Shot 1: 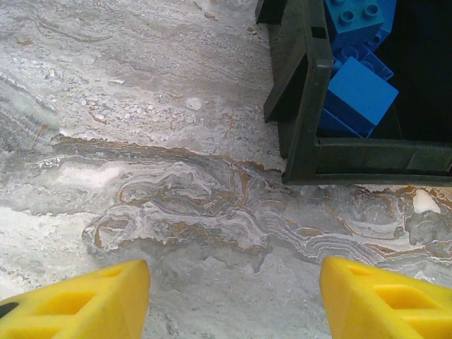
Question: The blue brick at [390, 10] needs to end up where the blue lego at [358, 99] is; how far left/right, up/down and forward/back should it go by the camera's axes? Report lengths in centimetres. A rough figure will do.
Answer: 4cm to the left, then 8cm down, then 4cm back.

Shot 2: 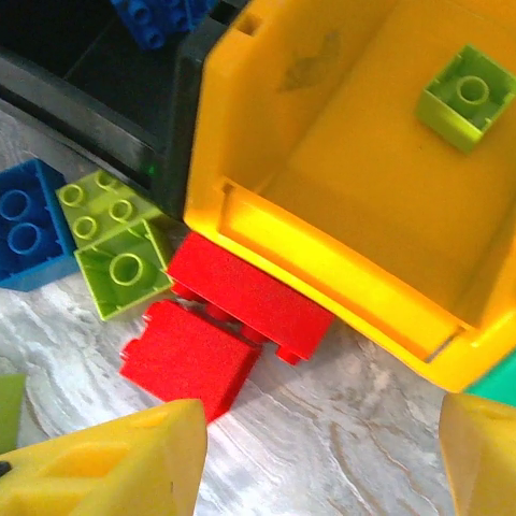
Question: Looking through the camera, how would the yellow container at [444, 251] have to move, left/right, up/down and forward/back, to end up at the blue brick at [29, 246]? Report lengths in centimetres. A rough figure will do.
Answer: 18cm to the left, then 0cm up, then 1cm back.

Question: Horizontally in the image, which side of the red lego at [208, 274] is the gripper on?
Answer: Right.

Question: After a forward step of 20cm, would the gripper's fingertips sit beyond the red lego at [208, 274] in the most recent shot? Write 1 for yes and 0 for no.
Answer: 1

